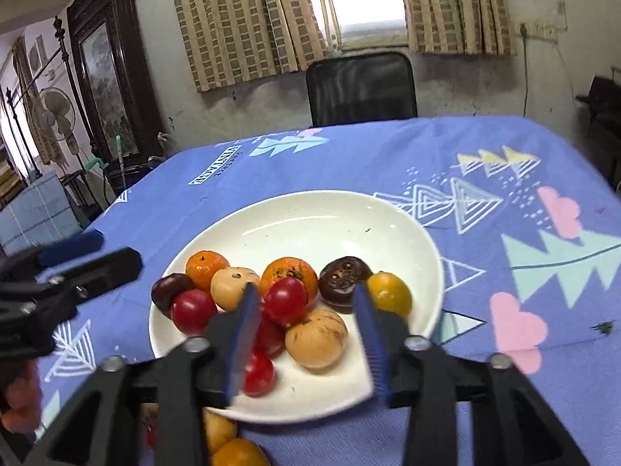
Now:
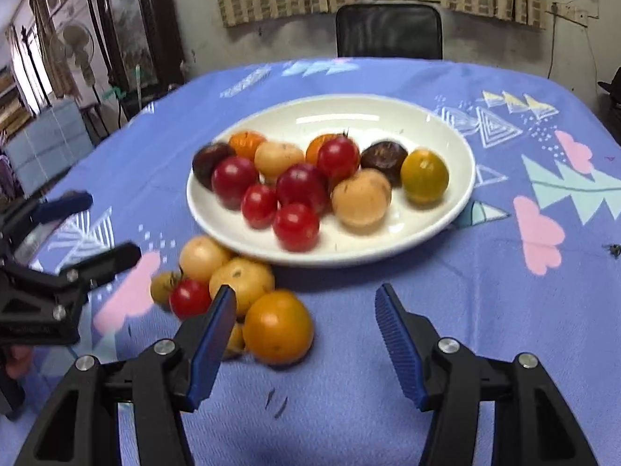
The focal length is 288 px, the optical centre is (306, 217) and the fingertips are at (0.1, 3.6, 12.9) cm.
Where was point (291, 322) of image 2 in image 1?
out of view
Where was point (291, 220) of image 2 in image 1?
[245, 369]
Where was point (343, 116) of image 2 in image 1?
[308, 217]
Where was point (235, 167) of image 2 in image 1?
[192, 303]
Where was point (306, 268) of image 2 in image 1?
[263, 424]
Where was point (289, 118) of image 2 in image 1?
[252, 223]
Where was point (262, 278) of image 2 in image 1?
[223, 427]
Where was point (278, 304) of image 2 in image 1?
[238, 456]
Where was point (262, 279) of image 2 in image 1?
[223, 428]
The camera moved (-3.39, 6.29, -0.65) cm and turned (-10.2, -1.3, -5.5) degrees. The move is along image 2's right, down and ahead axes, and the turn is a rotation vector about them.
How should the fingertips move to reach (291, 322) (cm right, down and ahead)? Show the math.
Same point in image 1: out of view, so can't triangulate
Estimated depth ≈ 13.8 cm
Right of the camera ≈ -0.8 cm
Down from the camera ≈ 5.3 cm
Offset = (right, down, depth) - fingertips = (-0.8, 5.3, 13.8) - (0.1, 3.6, 12.9) = (-0.9, 1.7, 0.9) cm
Between the fingers? maybe
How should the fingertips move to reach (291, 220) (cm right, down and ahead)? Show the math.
Same point in image 1: (245, 369)
Lens distortion: too large to triangulate
Estimated depth ≈ 18.6 cm
Right of the camera = (x - centre x) × depth / focal length = (291 - 306) × 18.6 / 288 = -1.0 cm
Down from the camera = (y - centre y) × depth / focal length = (220 - 217) × 18.6 / 288 = 0.2 cm
Offset = (right, down, depth) - fingertips = (-1.0, 0.2, 18.6) - (0.1, 3.6, 12.9) = (-1.1, -3.4, 5.7) cm
Between the fingers? no
